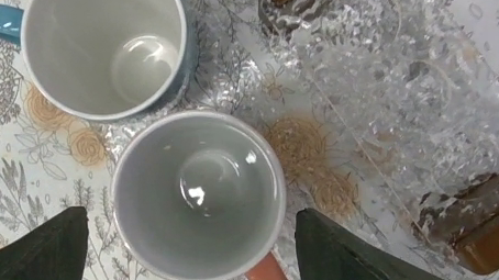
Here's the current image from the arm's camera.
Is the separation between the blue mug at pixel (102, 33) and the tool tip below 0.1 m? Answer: no
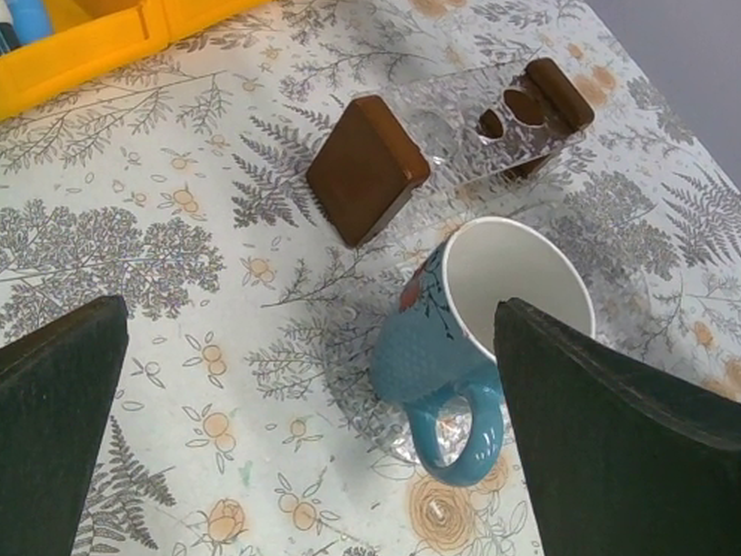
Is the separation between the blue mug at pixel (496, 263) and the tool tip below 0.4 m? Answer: yes
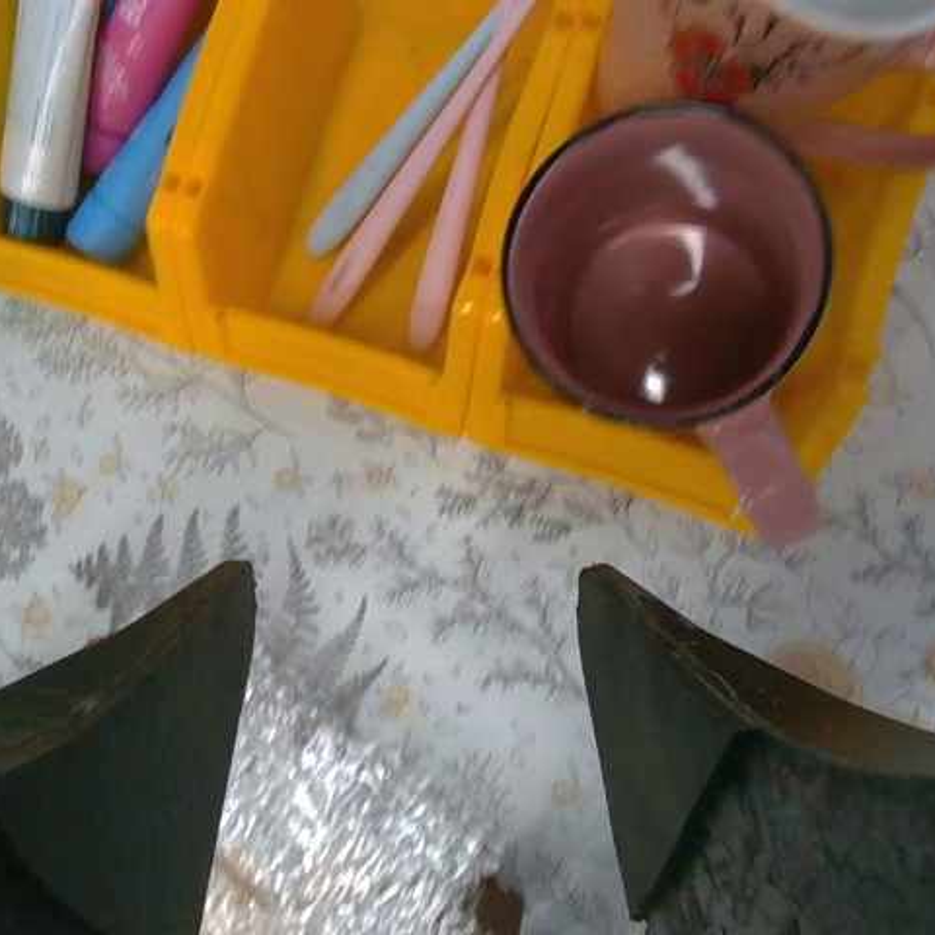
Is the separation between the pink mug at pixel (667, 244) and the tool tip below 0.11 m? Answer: no
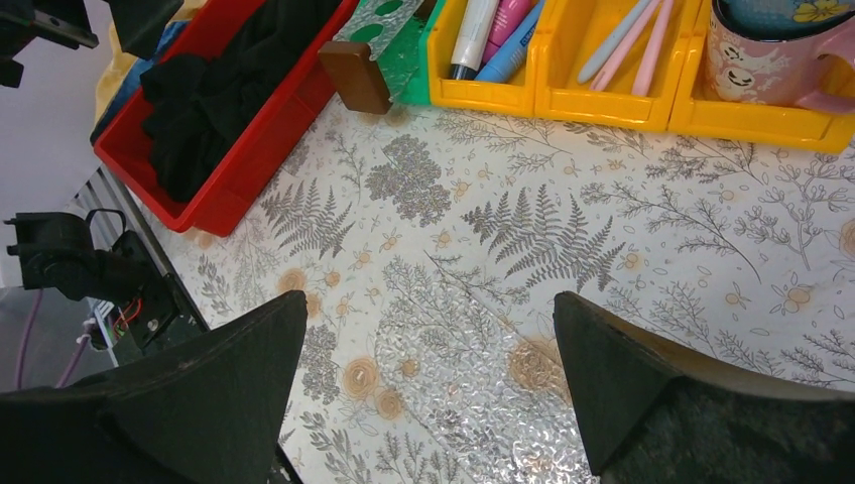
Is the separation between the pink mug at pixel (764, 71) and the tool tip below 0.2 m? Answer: no
